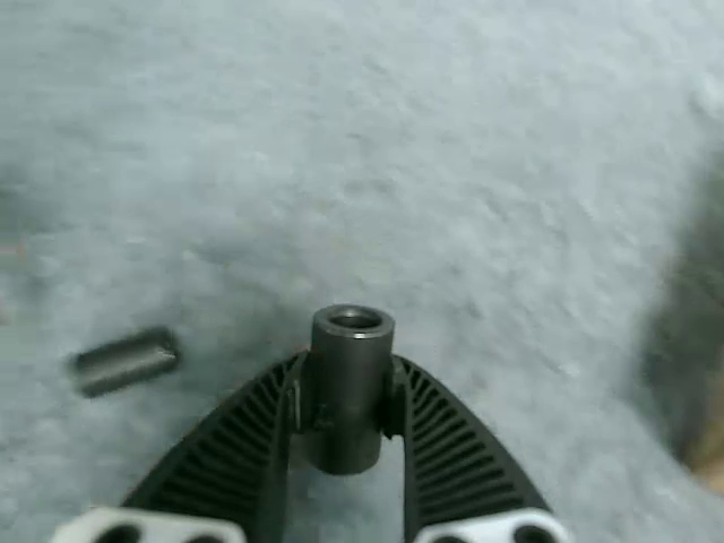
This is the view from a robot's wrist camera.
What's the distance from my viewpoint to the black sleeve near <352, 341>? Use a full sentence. Looking through the camera, the black sleeve near <352, 341> is about 11.6 centimeters away.
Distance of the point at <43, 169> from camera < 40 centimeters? yes
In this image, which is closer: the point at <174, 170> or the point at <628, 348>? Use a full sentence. When the point at <174, 170> and the point at <628, 348> are compared by distance to the camera, the closer is the point at <628, 348>.
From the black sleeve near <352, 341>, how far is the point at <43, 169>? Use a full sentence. The real-world distance between the black sleeve near <352, 341> and the point at <43, 169> is approximately 21.0 centimeters.
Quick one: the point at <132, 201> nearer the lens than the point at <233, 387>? no
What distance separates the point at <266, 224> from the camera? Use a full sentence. The distance from the camera to the point at <266, 224> comes out to 22.3 centimeters.
